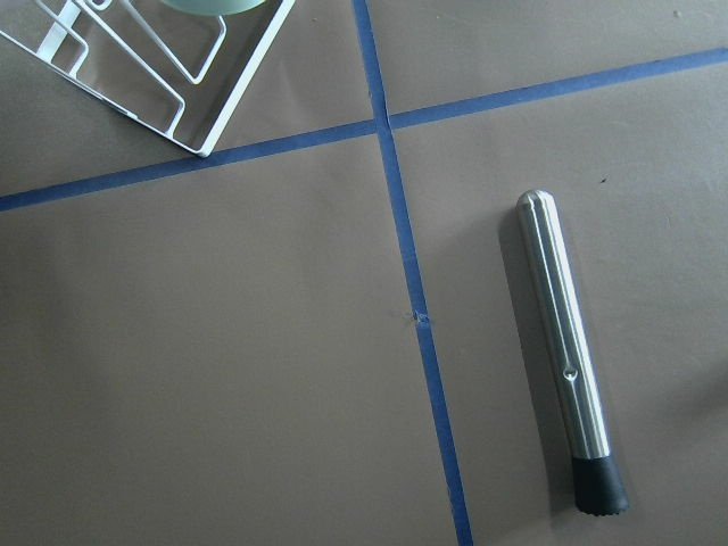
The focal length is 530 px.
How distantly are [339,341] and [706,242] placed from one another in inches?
9.93

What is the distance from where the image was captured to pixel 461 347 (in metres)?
0.35

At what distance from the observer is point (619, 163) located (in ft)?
1.15

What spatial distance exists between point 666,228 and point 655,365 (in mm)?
91

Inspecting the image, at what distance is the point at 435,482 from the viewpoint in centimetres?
35.4

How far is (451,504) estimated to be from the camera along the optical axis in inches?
13.93

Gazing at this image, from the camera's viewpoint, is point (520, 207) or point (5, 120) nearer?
point (520, 207)

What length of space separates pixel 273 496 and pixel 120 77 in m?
0.30

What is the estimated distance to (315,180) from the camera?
358 mm

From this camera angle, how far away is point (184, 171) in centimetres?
36.0

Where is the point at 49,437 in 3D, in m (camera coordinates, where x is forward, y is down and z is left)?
(0.362, 0.111, 0.216)

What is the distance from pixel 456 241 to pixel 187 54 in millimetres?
222

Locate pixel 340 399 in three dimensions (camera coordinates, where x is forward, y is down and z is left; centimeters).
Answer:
(35.6, 8.3, 1.6)

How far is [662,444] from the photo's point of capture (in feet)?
1.15

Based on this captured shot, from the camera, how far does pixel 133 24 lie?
14.10 inches

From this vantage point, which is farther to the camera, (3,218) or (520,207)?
(3,218)

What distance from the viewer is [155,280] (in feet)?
1.18

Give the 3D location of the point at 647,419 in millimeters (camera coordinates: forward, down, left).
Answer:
(350, 95, -188)

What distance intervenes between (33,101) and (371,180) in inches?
9.44

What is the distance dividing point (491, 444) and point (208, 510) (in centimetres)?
19.6
